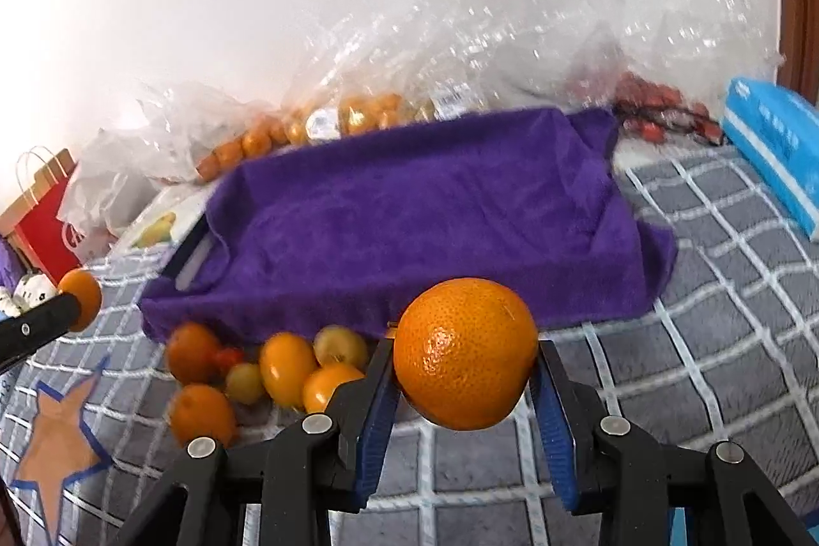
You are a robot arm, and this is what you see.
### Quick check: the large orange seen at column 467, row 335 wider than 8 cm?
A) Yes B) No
B

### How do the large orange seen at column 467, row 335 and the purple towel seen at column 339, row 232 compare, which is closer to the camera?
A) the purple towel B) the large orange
B

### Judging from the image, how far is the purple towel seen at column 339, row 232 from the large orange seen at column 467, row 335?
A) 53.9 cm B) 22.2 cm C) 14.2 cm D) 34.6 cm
B

